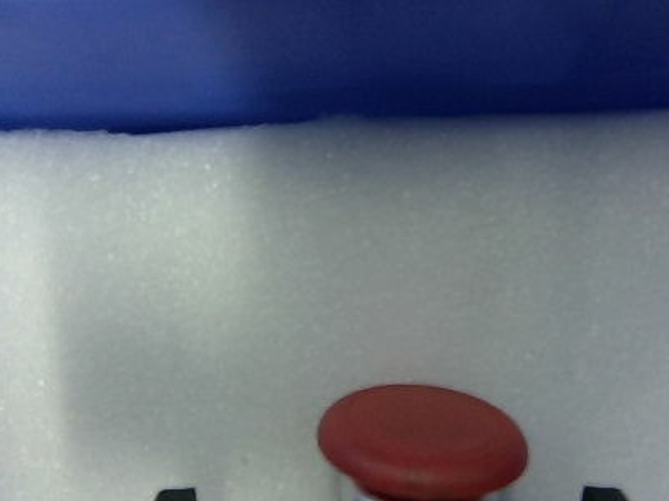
1. Give me the depth of the spot at pixel <576, 476>. (Unit: millimetres)
About 166 mm
2. Distance from the spot at pixel <78, 342> to the spot at pixel <576, 476> (millimetres)?
About 109 mm
3. What's the range from the camera to the spot at pixel <78, 342> (millimetres)?
About 158 mm
4. Find the depth of the spot at pixel <87, 387>. (Unit: millimetres)
About 159 mm
5. Using depth, how far is the spot at pixel <87, 387> from the spot at pixel <181, 390> (millimetres)?
About 19 mm
